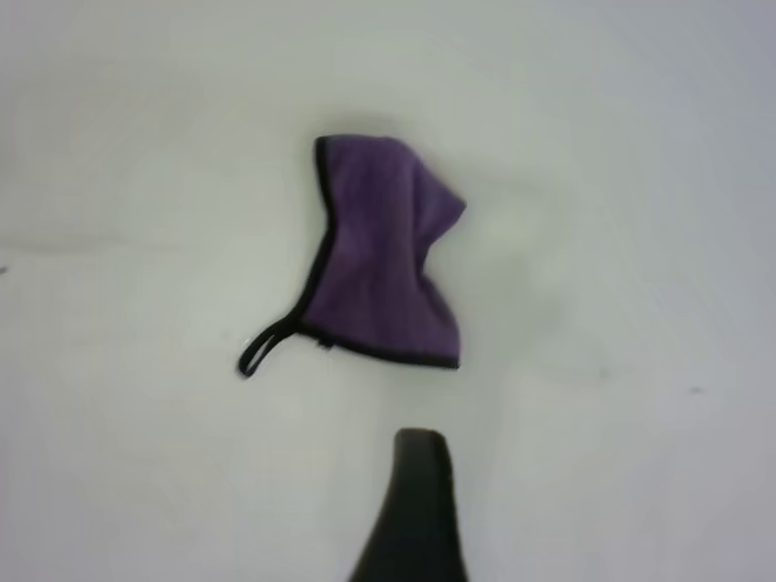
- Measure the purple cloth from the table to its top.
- ~1.1 inches
